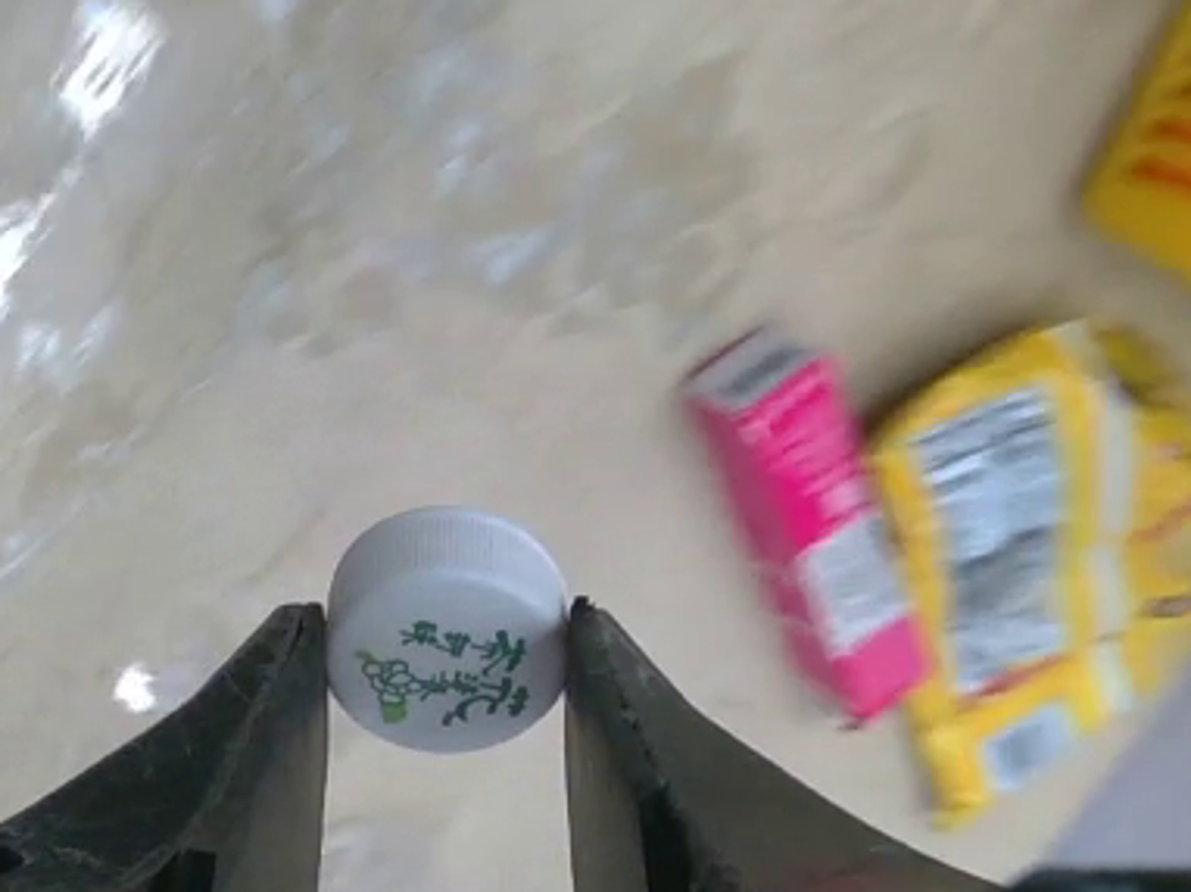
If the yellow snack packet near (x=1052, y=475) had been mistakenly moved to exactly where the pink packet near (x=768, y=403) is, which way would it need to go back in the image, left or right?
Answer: right
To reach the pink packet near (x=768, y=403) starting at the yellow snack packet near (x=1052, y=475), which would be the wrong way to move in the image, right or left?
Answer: right
